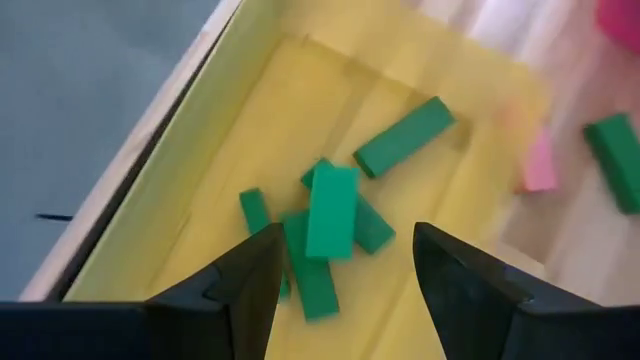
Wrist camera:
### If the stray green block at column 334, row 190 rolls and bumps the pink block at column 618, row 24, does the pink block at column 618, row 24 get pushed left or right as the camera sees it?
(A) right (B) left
A

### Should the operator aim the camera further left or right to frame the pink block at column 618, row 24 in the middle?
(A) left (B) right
B

